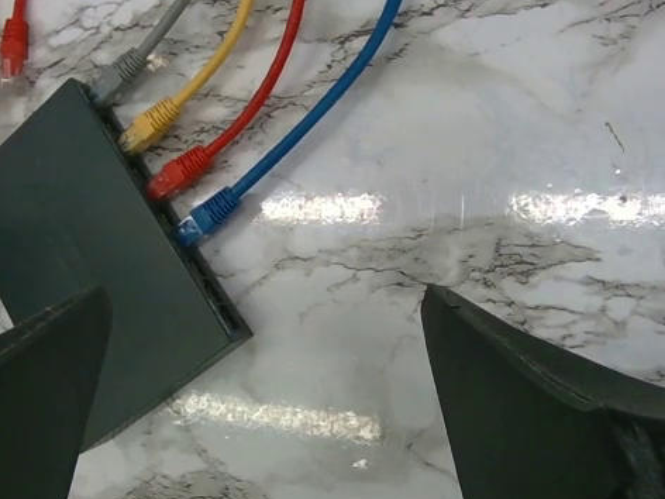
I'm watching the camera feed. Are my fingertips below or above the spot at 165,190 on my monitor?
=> Below
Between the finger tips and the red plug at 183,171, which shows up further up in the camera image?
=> The red plug at 183,171
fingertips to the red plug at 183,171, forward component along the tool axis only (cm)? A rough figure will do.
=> ~11 centimeters
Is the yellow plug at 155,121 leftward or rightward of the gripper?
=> Left
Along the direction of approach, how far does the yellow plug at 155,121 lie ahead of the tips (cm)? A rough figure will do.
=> ~13 centimeters
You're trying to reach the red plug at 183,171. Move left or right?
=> Left
